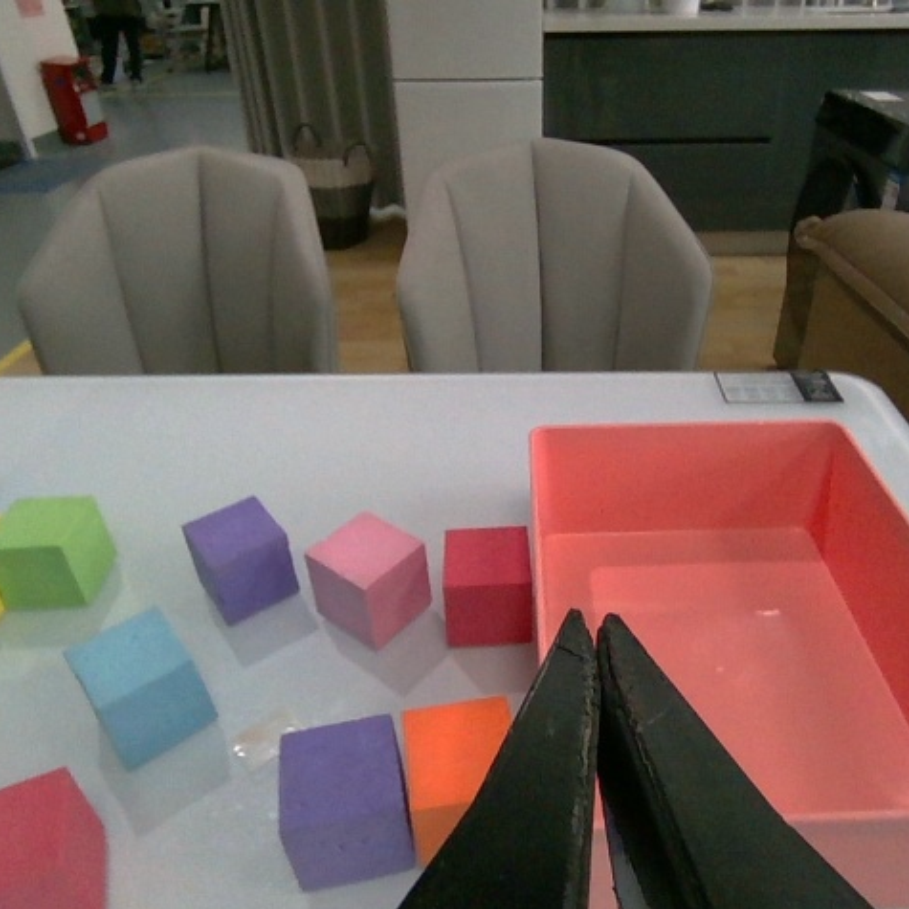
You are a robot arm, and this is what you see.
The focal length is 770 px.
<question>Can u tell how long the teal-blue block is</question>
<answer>3.3 inches.</answer>
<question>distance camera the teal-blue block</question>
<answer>17.3 inches.</answer>
